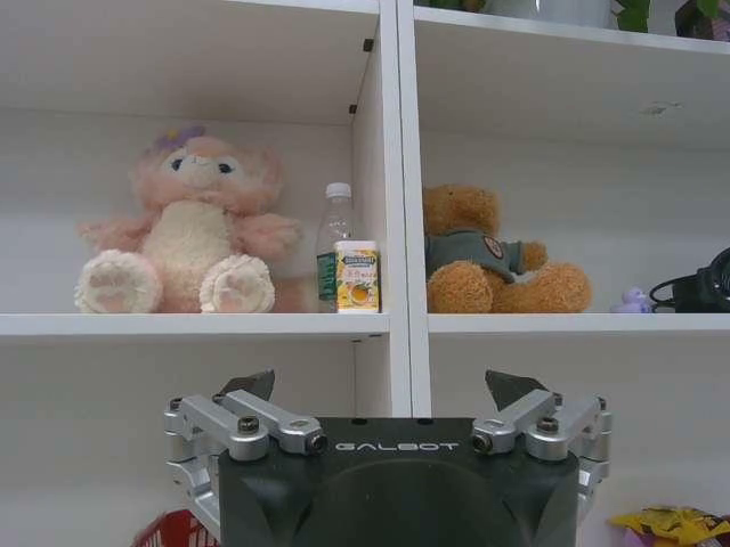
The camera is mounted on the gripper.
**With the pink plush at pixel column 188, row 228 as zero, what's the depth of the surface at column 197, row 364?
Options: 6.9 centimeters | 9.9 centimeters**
9.9 centimeters

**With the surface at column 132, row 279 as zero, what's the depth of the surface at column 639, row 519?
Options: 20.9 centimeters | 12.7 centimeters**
20.9 centimeters

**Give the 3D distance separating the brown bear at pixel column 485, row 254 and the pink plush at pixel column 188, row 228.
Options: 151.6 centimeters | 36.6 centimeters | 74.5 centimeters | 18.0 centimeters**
36.6 centimeters

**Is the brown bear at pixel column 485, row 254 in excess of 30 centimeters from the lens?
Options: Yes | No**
Yes

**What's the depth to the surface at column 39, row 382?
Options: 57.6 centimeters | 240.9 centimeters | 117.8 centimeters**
57.6 centimeters

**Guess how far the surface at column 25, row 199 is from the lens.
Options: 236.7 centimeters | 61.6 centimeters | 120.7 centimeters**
61.6 centimeters

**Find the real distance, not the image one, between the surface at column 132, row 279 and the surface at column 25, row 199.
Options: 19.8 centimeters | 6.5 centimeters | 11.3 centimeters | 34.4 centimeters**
34.4 centimeters

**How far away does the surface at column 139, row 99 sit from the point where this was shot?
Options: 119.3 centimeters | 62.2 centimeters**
62.2 centimeters

